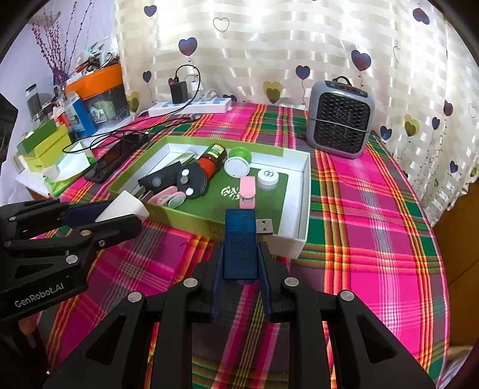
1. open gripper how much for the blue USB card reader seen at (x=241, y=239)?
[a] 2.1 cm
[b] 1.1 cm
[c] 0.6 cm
a
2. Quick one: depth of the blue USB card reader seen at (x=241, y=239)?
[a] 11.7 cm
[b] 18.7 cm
a
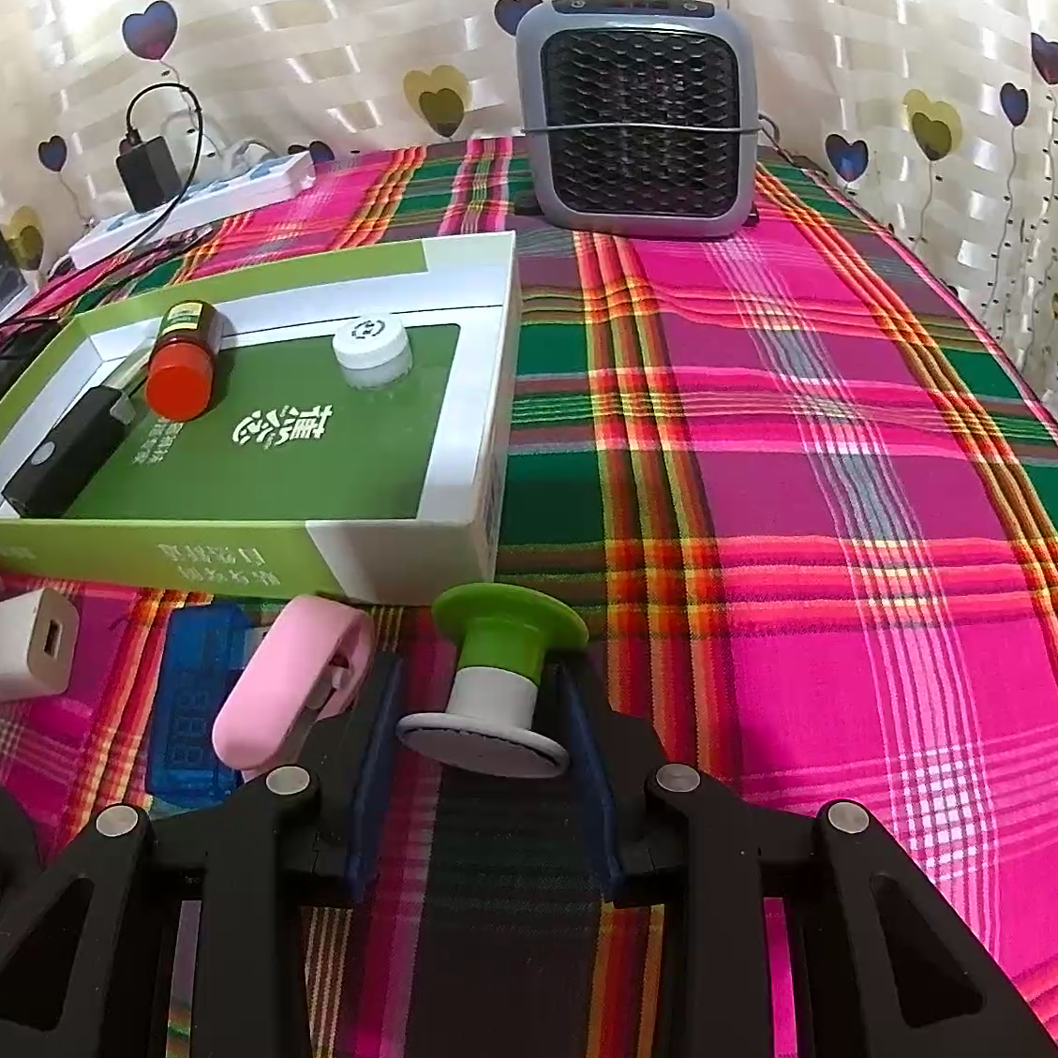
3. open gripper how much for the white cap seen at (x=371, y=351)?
2.7 cm
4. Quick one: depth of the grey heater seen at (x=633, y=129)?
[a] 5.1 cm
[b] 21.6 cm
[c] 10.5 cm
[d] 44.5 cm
b
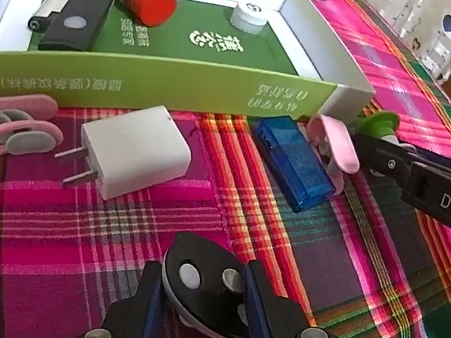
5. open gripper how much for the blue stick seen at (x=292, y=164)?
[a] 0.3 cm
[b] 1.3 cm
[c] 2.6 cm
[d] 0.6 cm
c
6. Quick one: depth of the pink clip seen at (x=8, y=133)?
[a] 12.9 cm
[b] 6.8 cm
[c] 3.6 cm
a
